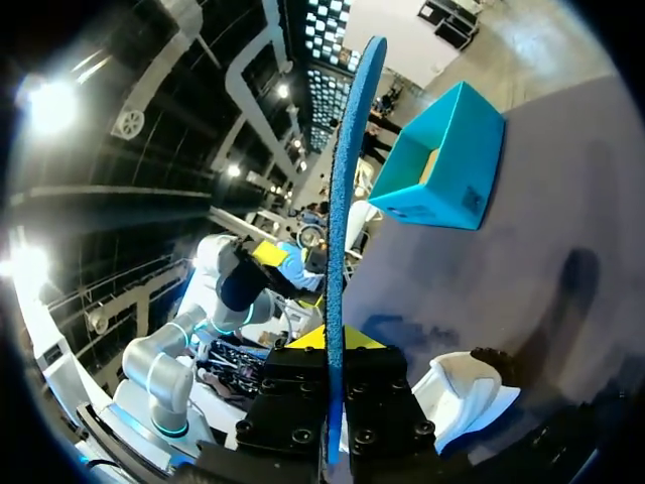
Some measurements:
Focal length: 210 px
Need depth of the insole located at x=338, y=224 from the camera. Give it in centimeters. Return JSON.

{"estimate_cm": 7.2}

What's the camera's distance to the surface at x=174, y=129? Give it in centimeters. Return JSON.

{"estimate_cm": 327.6}

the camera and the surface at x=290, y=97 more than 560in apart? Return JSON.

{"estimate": false}

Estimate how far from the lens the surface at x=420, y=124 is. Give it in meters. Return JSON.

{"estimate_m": 0.530}

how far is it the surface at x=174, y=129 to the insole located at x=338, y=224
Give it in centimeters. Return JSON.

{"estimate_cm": 567.1}

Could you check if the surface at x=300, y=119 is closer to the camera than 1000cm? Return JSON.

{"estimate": true}

